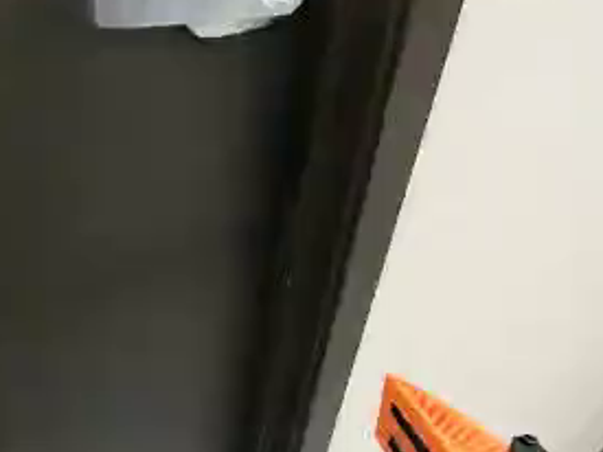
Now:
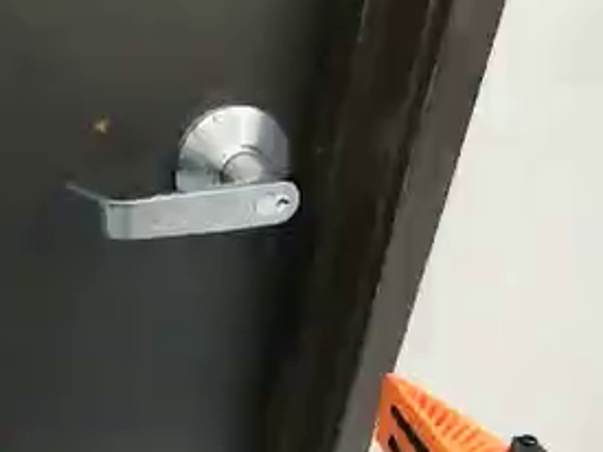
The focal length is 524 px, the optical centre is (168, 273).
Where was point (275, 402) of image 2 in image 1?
[279, 251]
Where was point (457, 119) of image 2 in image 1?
out of view
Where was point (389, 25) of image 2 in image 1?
out of view
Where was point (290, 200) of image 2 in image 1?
out of view
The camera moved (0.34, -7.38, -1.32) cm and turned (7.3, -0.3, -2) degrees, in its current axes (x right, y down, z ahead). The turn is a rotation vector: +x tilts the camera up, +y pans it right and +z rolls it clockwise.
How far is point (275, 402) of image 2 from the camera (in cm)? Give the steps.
Match in image 1: (279, 251)
Lens distortion: small
Without the rotation = (279, 251) rotated by (-7.3, 0.3, 2) degrees = (282, 322)
Shift in y = 322 - 402 = -80 px
Pixels from centre = 322 - 273 = 49 px
Depth = (focal length * move down - pixels from centre * move ahead) / shift = (524 * (-7.38) - 49 * (-1.32)) / (-80) = (-3867.12 - (-64.68)) / (-80) = -3802.44 / (-80) = 47.5 cm
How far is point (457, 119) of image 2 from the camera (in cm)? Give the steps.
Match in image 1: out of view, so can't triangulate
Depth ≈ 30.6 cm
